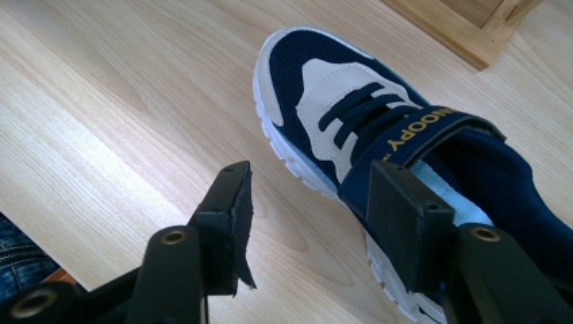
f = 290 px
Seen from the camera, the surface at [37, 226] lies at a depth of 20.8 cm.
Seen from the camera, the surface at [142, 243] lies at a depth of 20.6 cm.
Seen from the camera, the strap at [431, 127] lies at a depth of 12.1 cm.
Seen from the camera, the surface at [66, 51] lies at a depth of 22.5 cm.
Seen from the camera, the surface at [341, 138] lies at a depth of 15.0 cm.
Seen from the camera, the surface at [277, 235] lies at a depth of 20.7 cm.
